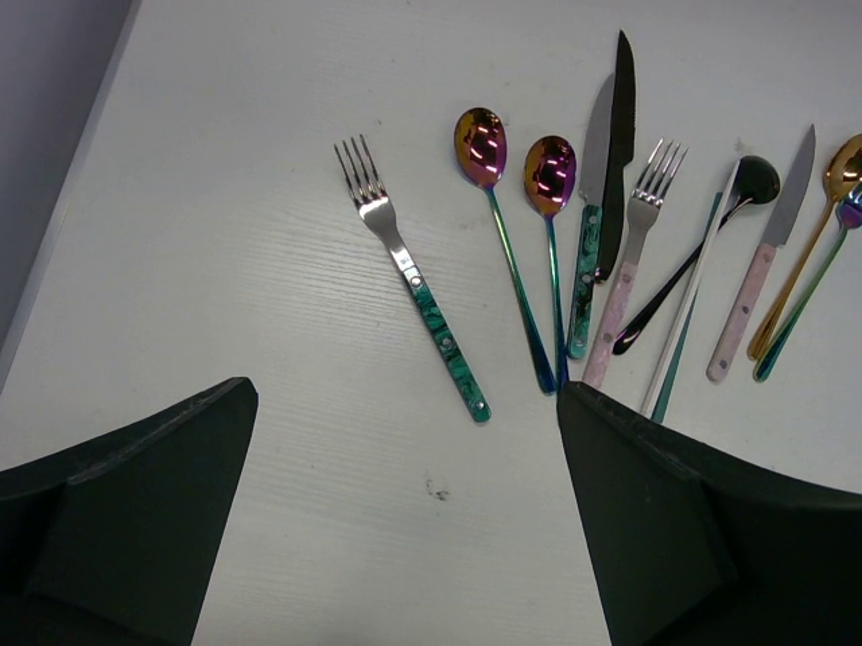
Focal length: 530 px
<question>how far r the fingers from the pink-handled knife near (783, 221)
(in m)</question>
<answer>0.388 metres</answer>
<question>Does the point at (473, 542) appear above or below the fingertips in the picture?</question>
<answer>below</answer>
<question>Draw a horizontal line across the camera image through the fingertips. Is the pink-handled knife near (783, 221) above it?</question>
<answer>yes</answer>
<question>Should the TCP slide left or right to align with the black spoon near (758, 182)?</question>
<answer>right</answer>
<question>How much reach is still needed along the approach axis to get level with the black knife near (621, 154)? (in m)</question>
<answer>0.272 metres</answer>
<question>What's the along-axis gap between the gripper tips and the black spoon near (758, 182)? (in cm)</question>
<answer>25.6 centimetres</answer>
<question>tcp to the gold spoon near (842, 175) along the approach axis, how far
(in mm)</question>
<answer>266 millimetres</answer>
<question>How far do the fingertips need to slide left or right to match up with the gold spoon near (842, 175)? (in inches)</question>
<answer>12.8 inches right</answer>
